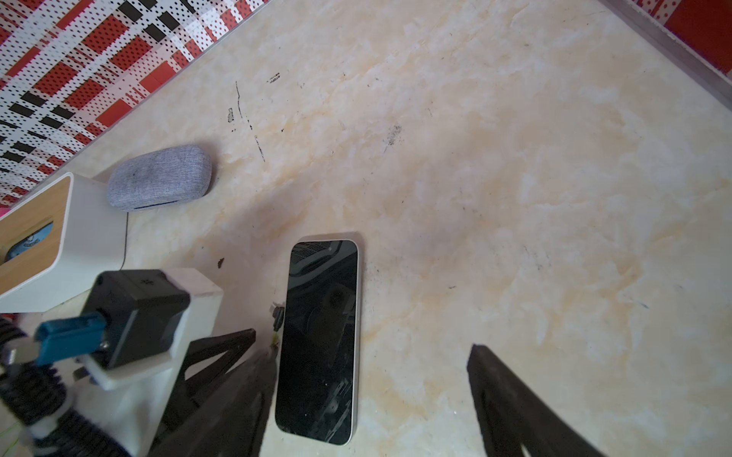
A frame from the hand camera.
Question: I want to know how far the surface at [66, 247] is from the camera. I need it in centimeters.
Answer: Looks like 29.3 cm.

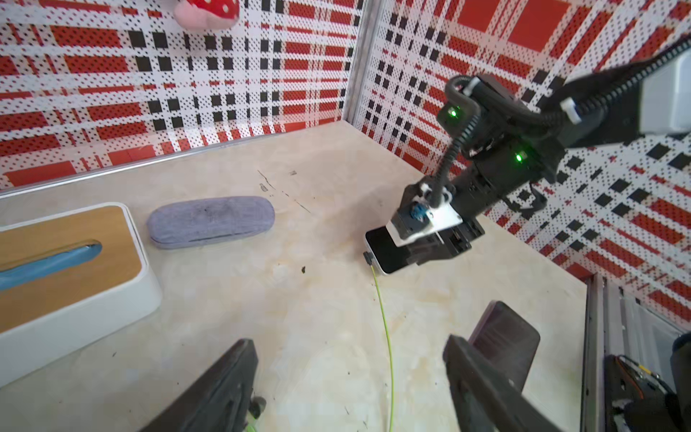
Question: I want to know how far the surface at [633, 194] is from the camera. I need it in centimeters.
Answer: Looks like 44.8 cm.

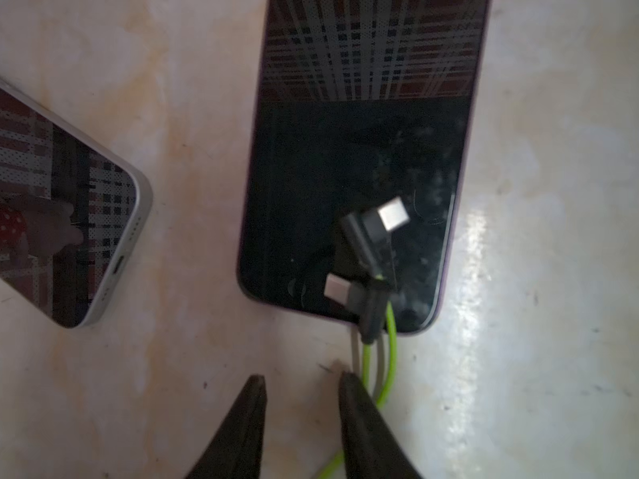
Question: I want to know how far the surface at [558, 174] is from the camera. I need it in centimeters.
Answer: Looks like 9.1 cm.

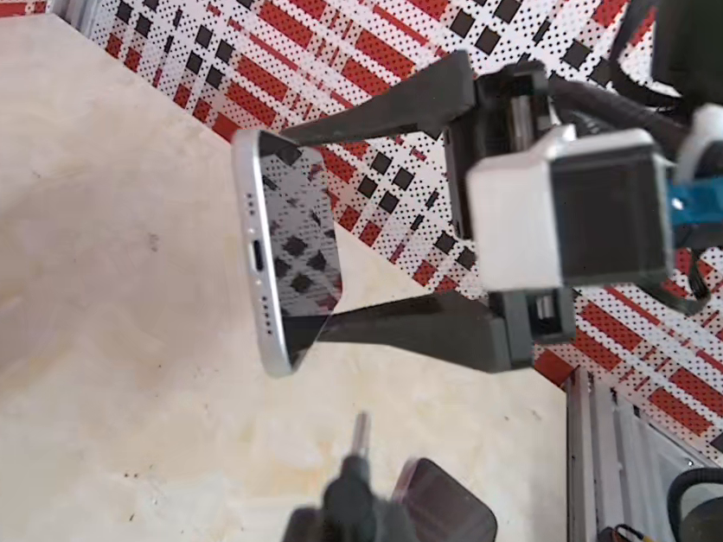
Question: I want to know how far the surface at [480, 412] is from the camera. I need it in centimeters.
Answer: Looks like 54.3 cm.

